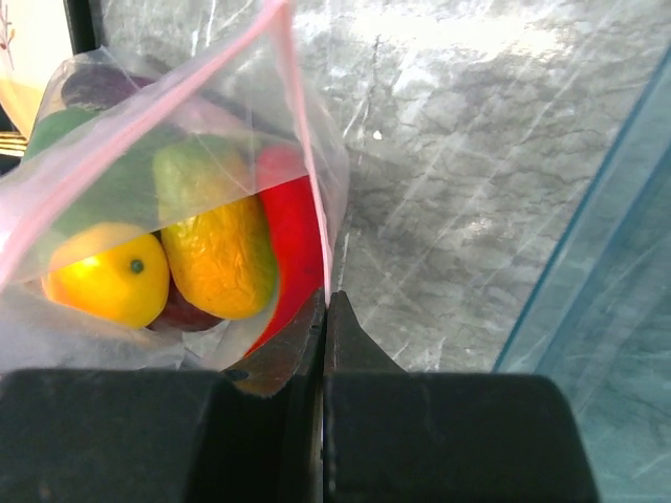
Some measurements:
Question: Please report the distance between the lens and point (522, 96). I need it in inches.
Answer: 7.4 inches

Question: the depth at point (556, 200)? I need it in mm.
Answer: 193 millimeters

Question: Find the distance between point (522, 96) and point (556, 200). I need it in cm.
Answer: 5.1 centimeters

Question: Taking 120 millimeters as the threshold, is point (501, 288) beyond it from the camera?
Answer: Yes

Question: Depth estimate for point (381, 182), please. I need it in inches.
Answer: 9.5 inches

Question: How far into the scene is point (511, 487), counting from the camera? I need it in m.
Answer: 0.029 meters

